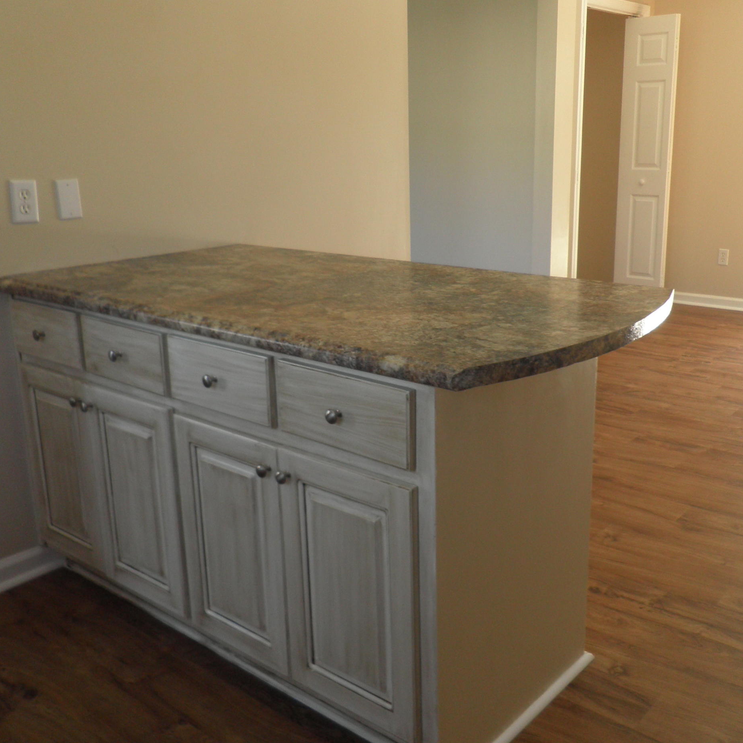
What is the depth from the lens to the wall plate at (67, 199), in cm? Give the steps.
Opposite edges: (67, 179), (71, 218)
Actual size parallel to the image plane ≈ 11.7 cm
Size in the image = sqrt((71 - 67)^2 + (218 - 179)^2) = 39 px
Focal length ≈ 830 px
Distance from the camera = focal length * actual size / size in the image = 830 * 11.7 / 39 = 249.0 cm
